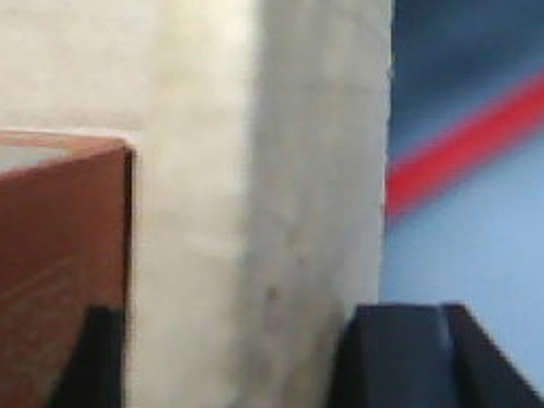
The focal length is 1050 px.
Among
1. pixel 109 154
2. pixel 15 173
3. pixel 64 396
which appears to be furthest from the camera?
pixel 109 154

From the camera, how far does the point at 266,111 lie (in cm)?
8.1

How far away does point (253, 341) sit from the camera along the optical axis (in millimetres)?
80

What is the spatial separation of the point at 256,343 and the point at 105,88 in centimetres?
18.5

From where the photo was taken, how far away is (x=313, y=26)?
0.311ft

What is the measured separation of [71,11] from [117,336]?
163 mm

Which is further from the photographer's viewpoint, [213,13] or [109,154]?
[109,154]

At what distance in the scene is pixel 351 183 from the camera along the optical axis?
0.118m

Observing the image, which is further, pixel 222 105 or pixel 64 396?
pixel 64 396

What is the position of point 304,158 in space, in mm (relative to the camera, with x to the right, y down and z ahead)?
(3, -4, 94)

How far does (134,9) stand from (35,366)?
4.29 inches

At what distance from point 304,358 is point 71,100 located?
0.170 m

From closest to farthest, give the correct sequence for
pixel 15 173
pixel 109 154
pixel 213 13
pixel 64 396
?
1. pixel 213 13
2. pixel 64 396
3. pixel 15 173
4. pixel 109 154

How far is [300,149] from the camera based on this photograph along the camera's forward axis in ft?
0.302

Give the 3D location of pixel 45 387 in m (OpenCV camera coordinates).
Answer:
(-0.038, 0.031, 0.185)

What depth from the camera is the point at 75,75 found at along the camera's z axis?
256 millimetres

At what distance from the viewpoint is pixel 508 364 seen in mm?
102

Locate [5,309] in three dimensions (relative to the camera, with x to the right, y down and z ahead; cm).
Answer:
(-4.3, 1.7, 17.2)

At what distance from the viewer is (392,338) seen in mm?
103

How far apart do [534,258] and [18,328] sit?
1.126 m

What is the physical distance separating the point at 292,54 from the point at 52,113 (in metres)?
0.167

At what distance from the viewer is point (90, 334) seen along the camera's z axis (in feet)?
0.353
